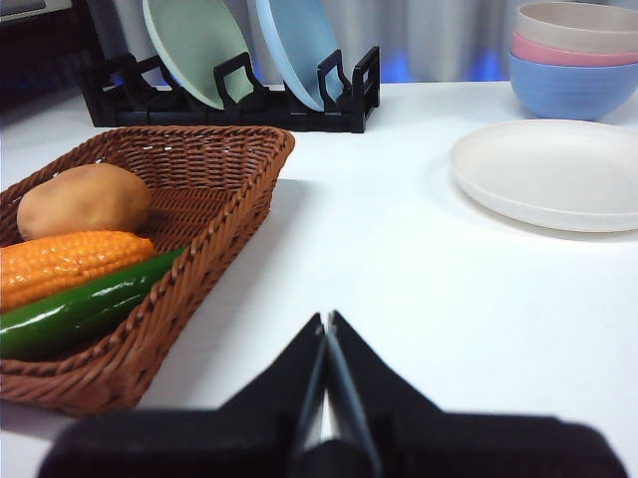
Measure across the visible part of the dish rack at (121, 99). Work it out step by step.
Physical span ≈ 40.3 cm
Edge pixels: (85, 97), (379, 89)
Span in pixels = √((379 − 85)² + (97 − 89)²) = 294 px
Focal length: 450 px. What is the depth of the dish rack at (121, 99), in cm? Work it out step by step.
Depth = focal length × physical span / span in pixels = 450 × 40.3 / 294 = 61.7 cm
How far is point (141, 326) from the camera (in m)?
0.21
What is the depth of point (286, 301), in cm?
30.1
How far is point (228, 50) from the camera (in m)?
0.65
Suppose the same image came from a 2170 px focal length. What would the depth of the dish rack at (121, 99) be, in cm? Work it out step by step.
Depth = focal length × physical span / span in pixels = 2170 × 40.3 / 294 = 297.5 cm
